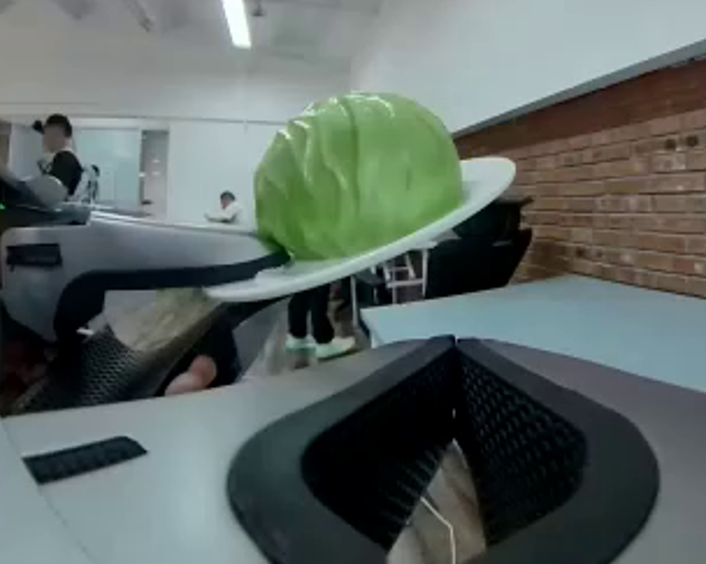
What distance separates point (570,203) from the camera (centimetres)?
108.7 centimetres
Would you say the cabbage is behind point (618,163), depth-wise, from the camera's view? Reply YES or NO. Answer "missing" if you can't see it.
NO
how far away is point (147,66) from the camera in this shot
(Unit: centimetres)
394.8 centimetres
